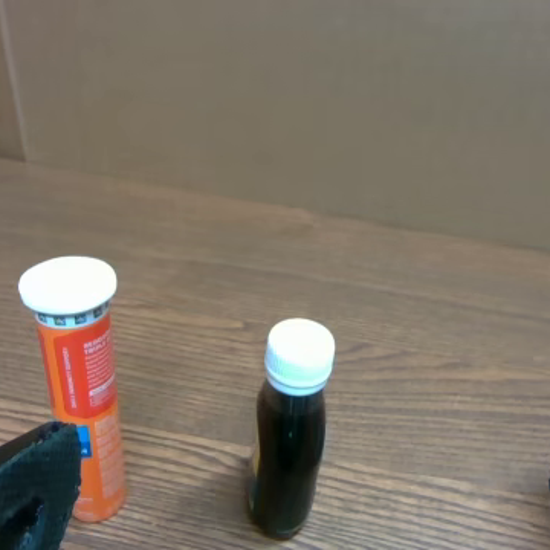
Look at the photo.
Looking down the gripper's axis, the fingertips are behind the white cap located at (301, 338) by 108 mm.
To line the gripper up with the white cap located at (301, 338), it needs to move 5 mm to the left.
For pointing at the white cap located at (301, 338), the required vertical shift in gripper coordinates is down.
